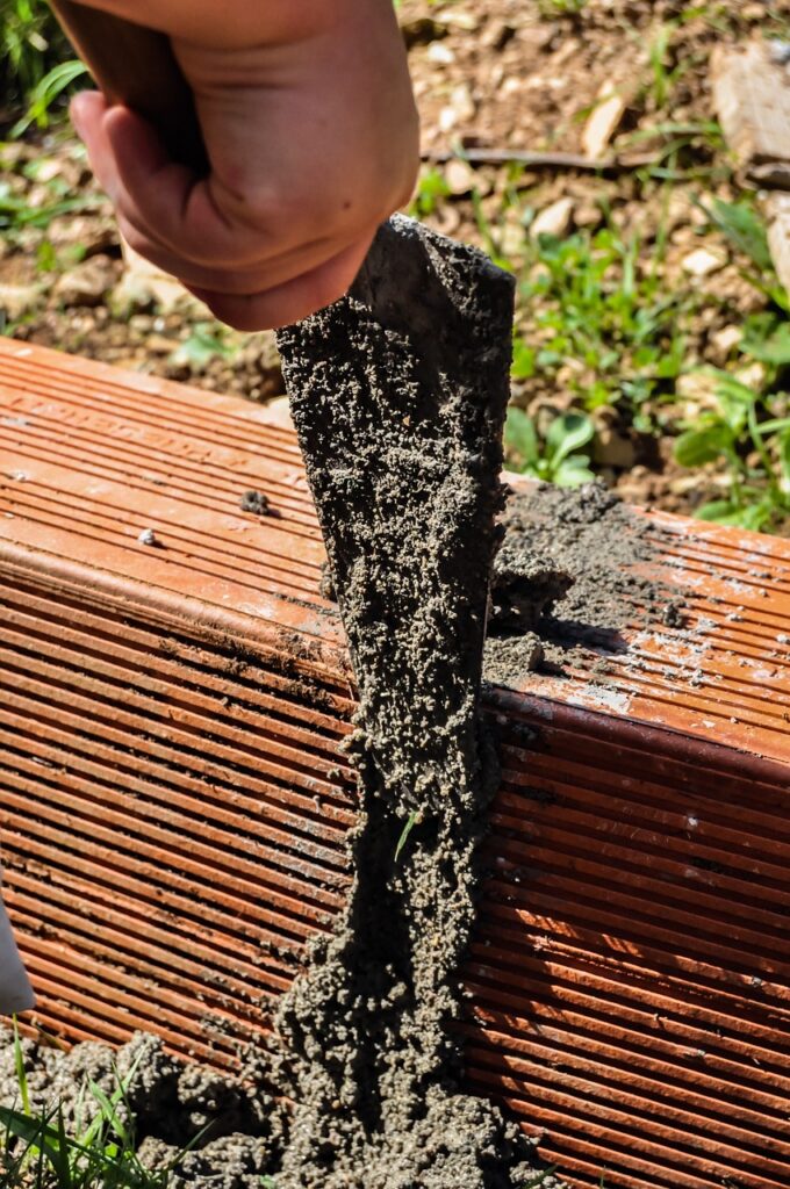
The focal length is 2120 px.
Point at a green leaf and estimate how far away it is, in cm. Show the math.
Position in the image: (48, 95)
Edge pixels: (12, 139), (77, 59)
Size in the image = √((77 - 12)² + (139 - 59)²) = 103 px
Actual size ≈ 5.6 cm
Distance = focal length · actual size / size in the image = 2120 · 5.6 / 103 = 115.3 cm
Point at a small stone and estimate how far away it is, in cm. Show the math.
Position in the image: (602, 121)
Edge pixels: (590, 158), (613, 91)
Size in the image = √((613 - 590)² + (158 - 91)²) = 71 px
Actual size ≈ 3.6 cm
Distance = focal length · actual size / size in the image = 2120 · 3.6 / 71 = 107.5 cm
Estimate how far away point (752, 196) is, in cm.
101.0
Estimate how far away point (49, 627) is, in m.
0.659
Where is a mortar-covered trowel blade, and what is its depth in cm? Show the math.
Position in the image: (410, 467)
Edge pixels: (406, 220), (415, 805)
Size in the image = √((415 - 406)² + (805 - 220)²) = 585 px
Actual size ≈ 16.3 cm
Distance = focal length · actual size / size in the image = 2120 · 16.3 / 585 = 59.1 cm
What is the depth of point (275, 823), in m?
0.648
